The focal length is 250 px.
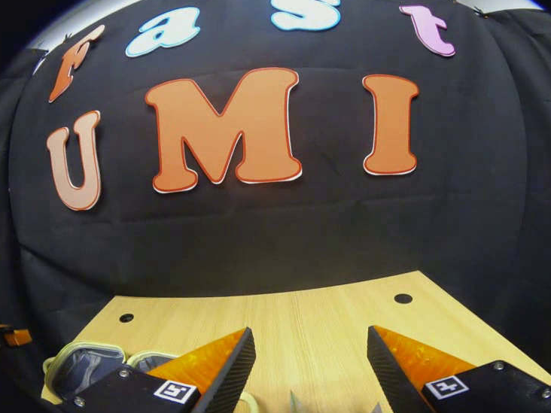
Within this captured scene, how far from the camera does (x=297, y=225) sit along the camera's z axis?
58.4 centimetres

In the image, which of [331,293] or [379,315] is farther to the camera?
[331,293]

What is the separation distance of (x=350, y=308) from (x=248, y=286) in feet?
0.936

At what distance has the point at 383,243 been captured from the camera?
23.97 inches

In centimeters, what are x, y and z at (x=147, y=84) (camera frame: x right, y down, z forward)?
(-32.1, -34.3, 46.3)

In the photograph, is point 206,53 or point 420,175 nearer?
point 206,53

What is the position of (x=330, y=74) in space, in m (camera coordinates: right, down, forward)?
(0.115, -0.354, 0.477)

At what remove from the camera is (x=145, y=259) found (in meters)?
0.606

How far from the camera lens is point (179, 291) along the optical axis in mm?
645

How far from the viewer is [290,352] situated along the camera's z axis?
0.419 m

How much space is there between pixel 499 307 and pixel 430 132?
2.385ft

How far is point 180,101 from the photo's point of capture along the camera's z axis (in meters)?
0.480

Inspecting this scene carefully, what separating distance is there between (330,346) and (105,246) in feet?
2.236

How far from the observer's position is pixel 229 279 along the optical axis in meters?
0.633

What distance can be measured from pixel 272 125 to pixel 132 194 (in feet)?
1.293

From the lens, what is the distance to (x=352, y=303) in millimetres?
559
